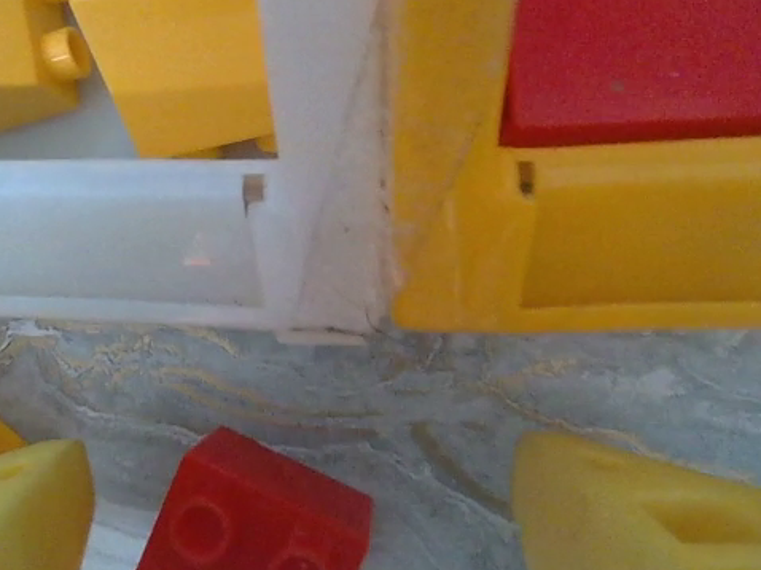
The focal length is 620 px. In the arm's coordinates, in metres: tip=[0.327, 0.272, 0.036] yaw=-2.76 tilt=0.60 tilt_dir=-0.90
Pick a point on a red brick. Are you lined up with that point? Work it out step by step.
Red brick: at (263, 526)
Going straight down, the gripper lands at: (316, 447)
Gap right in the image ≈ -0.005 m
Gap up in the image ≈ -0.008 m
Image right, in the arm's axes = (cos(yaw), sin(yaw)) = (cos(-2.76), sin(-2.76)) = (-0.928, -0.372)
Image up, in the arm's axes = (-sin(yaw), cos(yaw)) = (0.372, -0.928)
Move = gap right · image right + gap up · image up = -0.005 · (-0.928, -0.372) + (-0.008) · (0.372, -0.928) = (0.002, 0.009) m
Goal = tip + move = (0.327, 0.272) + (0.002, 0.009) = (0.329, 0.281) m
Distance to move = √(0.002² + 0.009²) = 0.009 m
Lined up (within 0.02 m)? 0.009 < 0.02, so yes
